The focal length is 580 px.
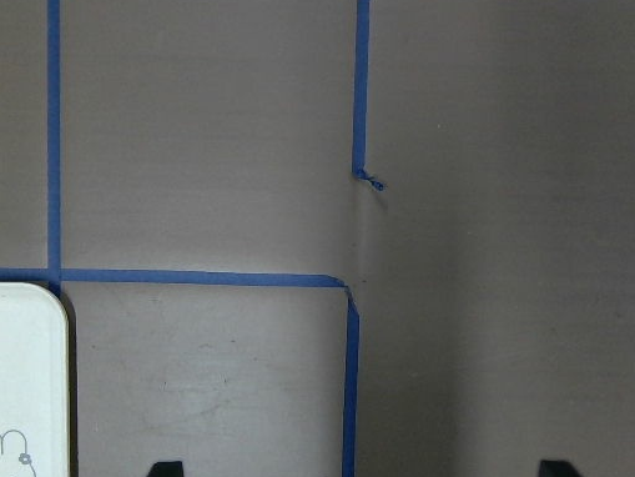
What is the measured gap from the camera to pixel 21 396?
1.533ft

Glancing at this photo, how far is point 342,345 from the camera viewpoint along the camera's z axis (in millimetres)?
465

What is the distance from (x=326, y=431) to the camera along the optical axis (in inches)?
18.41

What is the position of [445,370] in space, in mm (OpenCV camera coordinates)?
(105, 107, 465)

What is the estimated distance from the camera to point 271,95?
1.499ft

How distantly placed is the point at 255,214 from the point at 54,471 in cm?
26.9

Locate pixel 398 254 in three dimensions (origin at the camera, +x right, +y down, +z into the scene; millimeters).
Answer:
(65, 13, 461)

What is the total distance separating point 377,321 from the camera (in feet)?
1.521

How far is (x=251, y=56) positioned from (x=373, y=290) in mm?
207

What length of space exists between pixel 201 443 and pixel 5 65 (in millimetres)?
338

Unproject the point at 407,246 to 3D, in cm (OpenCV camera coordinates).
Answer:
(7.2, 0.7, 46.1)

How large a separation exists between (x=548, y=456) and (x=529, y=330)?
107mm

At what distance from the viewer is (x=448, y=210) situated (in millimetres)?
460

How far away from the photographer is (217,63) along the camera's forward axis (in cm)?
45.6

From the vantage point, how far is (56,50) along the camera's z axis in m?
0.456

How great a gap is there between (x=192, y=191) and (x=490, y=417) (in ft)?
0.995

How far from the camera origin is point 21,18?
0.455 m

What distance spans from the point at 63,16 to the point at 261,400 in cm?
33.9
